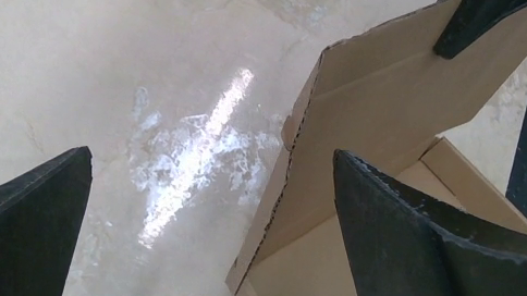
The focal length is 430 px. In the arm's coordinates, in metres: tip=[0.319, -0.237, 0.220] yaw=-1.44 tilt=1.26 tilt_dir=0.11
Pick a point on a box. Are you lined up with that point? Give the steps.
Box: pixel (377, 98)
Spot straight below the gripper: (201, 225)
Offset right in the image ~ 0.071 m
Offset up in the image ~ 0.032 m
Image right, in the arm's axes = (cos(yaw), sin(yaw)) = (cos(-1.44), sin(-1.44)) = (0.130, -0.991)
Image up, in the arm's axes = (-sin(yaw), cos(yaw)) = (0.991, 0.130)
Move = offset right * image right + offset up * image up = 0.071 * (0.130, -0.991) + 0.032 * (0.991, 0.130) = (0.041, -0.066) m
Goal = tip + move = (0.319, -0.237) + (0.041, -0.066) = (0.360, -0.303) m
Distance to move = sqrt(0.041**2 + (-0.066)**2) = 0.078 m
Lined up (within 0.02 m)? 0.078 >= 0.02, so no
